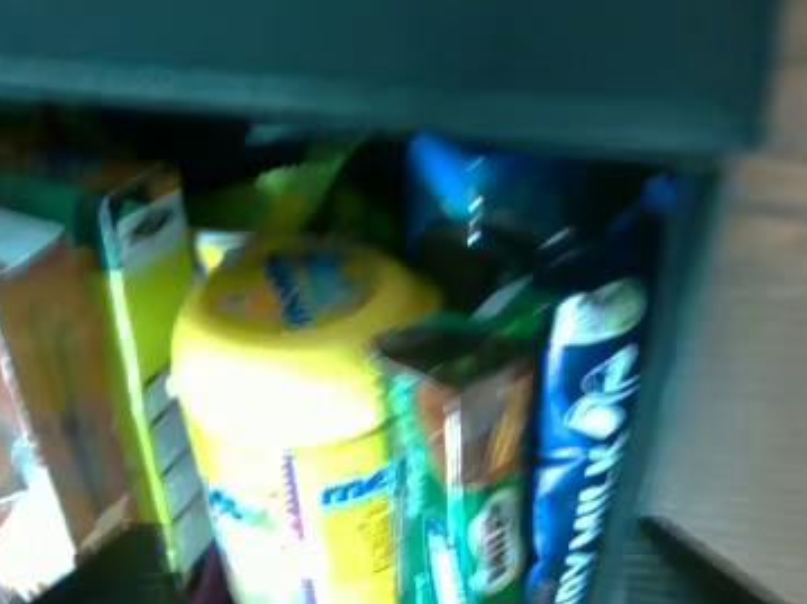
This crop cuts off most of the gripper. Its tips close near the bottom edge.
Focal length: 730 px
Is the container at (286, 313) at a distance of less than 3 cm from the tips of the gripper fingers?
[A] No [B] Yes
A
